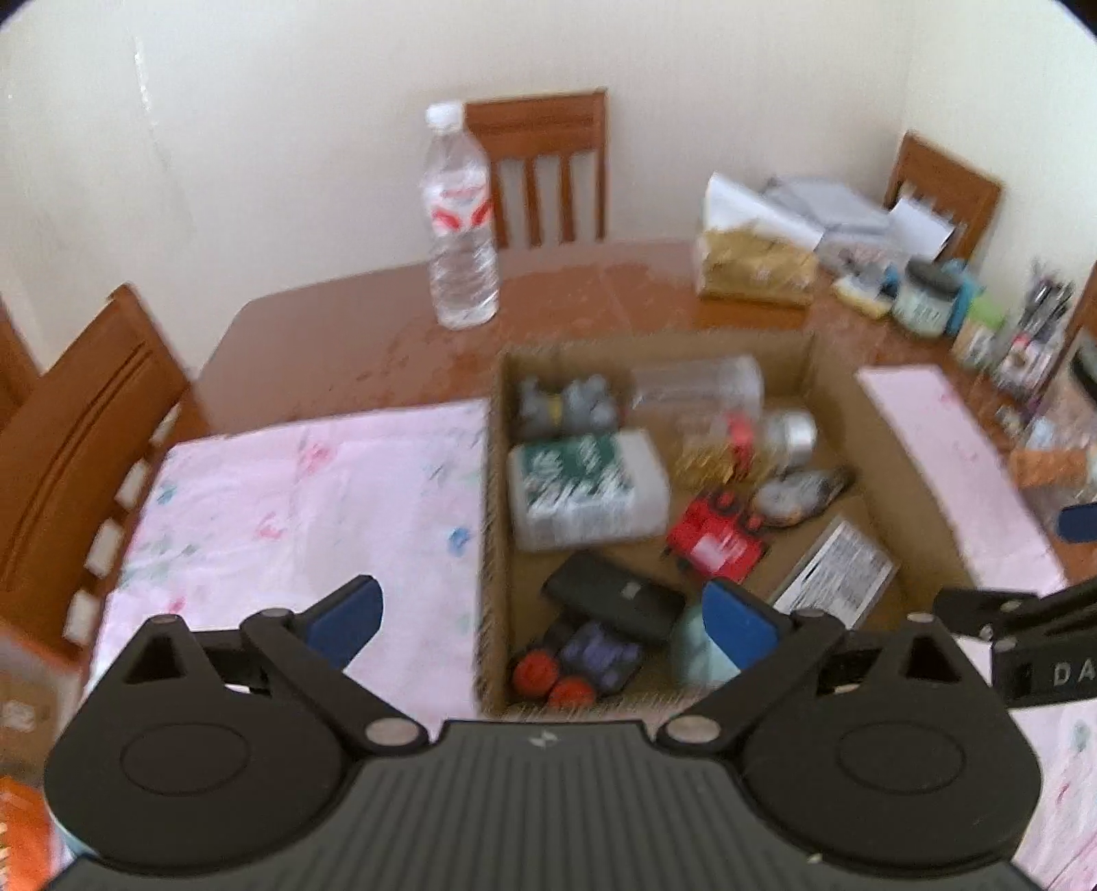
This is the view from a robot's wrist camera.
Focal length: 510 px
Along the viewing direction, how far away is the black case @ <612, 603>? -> 0.242 m.
